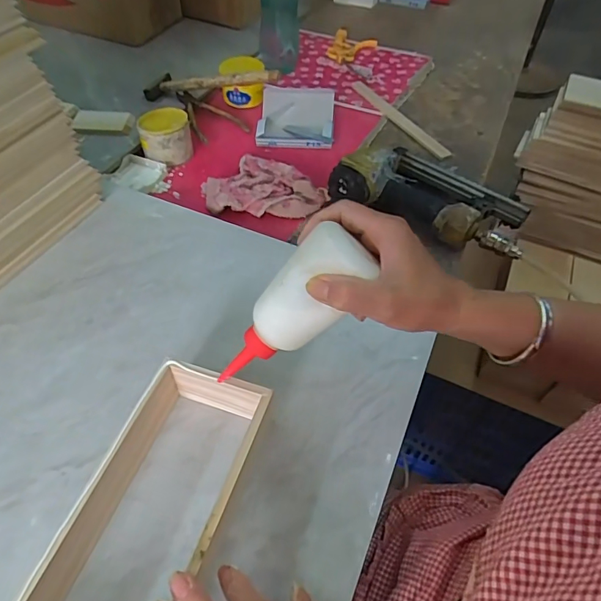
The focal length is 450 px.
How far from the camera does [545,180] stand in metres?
0.838

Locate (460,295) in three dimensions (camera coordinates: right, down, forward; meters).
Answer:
(0.117, -0.003, 0.331)

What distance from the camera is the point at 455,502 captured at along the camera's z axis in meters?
0.421

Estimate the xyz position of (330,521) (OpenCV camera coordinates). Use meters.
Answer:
(0.024, 0.179, 0.363)

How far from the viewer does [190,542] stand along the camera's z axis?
34.9 centimetres

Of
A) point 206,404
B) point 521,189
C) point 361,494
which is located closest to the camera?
point 361,494

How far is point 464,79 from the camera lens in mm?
912

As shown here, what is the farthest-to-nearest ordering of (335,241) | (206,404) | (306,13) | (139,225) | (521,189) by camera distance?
(306,13)
(521,189)
(139,225)
(206,404)
(335,241)

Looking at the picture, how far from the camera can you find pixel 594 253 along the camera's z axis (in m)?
0.897

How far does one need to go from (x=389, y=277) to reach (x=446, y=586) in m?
0.229

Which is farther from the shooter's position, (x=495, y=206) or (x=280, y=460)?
(x=495, y=206)

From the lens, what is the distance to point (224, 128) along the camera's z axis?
2.501 feet

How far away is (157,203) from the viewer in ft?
1.998

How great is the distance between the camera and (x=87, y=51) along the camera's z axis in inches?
37.15

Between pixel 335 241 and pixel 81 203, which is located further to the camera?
pixel 81 203

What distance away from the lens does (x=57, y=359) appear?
0.446m

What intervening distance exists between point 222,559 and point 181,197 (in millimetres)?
492

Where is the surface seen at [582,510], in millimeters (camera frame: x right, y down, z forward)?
(110, 82, 177)

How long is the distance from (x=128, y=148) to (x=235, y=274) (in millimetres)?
335

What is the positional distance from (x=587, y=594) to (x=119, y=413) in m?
0.372

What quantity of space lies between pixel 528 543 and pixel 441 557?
0.183 meters

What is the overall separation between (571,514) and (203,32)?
1.152 metres

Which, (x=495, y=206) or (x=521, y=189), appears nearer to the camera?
(x=495, y=206)
